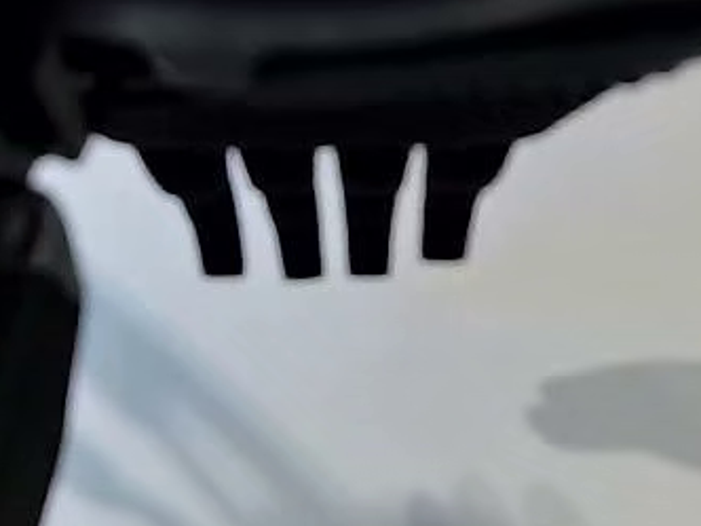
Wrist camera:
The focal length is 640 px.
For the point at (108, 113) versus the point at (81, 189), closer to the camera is the point at (108, 113).
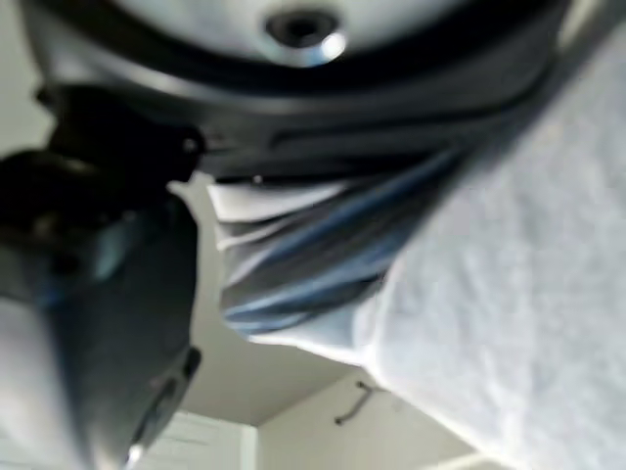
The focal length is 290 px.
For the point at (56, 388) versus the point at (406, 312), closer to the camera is the point at (56, 388).
